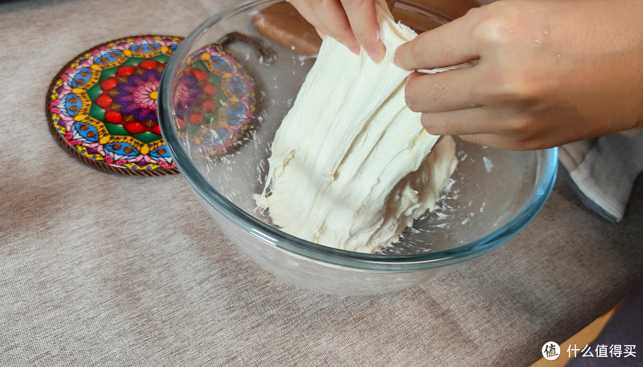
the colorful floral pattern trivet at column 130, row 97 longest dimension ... 16.0 centimetres
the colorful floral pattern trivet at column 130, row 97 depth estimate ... 39.7 centimetres
